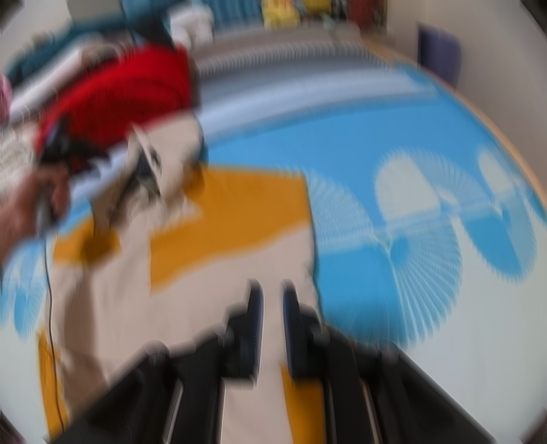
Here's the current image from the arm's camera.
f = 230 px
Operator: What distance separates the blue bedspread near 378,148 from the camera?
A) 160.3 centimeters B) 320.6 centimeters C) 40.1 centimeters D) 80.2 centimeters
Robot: C) 40.1 centimeters
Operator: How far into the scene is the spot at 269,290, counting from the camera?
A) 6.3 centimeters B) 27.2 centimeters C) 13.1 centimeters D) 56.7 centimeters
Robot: B) 27.2 centimeters
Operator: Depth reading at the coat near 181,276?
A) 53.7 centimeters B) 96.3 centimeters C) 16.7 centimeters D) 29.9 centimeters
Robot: D) 29.9 centimeters
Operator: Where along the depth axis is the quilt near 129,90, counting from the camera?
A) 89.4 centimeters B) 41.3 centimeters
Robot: B) 41.3 centimeters
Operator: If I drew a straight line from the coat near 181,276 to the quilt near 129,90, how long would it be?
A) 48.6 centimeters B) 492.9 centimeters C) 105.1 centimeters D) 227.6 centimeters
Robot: A) 48.6 centimeters
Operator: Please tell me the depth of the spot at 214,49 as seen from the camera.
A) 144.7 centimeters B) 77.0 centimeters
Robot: B) 77.0 centimeters
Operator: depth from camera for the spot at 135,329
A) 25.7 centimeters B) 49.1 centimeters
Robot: A) 25.7 centimeters
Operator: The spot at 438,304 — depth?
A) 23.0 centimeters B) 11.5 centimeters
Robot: A) 23.0 centimeters
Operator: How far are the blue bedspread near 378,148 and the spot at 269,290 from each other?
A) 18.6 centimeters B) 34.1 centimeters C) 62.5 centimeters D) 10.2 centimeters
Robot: B) 34.1 centimeters
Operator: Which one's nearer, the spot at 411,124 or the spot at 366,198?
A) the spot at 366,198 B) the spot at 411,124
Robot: A) the spot at 366,198
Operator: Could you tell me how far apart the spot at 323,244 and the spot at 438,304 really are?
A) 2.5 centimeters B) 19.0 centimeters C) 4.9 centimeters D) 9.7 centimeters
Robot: B) 19.0 centimeters
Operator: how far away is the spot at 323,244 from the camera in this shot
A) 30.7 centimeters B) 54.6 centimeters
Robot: A) 30.7 centimeters
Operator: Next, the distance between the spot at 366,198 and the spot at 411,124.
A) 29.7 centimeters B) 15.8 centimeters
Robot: A) 29.7 centimeters
